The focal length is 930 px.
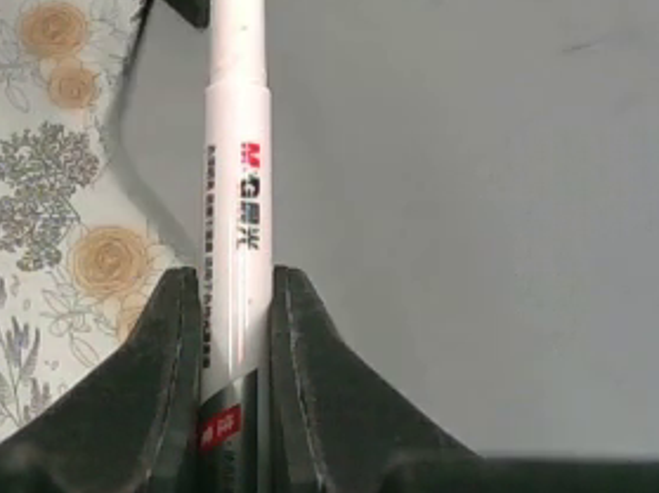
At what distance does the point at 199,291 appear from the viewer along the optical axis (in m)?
0.129

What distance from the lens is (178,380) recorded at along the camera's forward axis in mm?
95

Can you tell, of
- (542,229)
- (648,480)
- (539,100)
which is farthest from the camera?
(542,229)

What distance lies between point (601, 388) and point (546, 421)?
0.100 ft

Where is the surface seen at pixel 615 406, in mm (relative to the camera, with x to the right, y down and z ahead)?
(91, 51, 310)

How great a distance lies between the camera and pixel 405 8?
29.1cm

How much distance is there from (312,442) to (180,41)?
329 mm

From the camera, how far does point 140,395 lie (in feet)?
0.296

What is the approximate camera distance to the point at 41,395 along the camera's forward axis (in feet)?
1.453

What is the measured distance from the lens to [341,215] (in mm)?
364

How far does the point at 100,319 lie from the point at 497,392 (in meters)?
0.210

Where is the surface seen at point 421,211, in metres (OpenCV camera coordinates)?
(0.032, -0.013, 0.330)

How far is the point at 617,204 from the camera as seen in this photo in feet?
0.897

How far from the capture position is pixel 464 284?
1.091ft

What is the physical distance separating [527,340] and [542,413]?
29 mm

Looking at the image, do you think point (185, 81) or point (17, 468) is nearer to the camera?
point (17, 468)

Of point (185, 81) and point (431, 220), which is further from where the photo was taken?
point (185, 81)

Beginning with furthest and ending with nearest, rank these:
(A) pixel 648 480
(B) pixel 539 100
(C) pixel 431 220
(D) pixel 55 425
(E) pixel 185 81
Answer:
(E) pixel 185 81
(C) pixel 431 220
(B) pixel 539 100
(D) pixel 55 425
(A) pixel 648 480

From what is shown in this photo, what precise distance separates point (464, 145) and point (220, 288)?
7.57 inches

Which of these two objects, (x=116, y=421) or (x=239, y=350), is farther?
(x=239, y=350)

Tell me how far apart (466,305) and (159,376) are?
0.250 m

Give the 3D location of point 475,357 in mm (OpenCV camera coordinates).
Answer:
(52, 40, 344)

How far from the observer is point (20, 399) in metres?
0.440
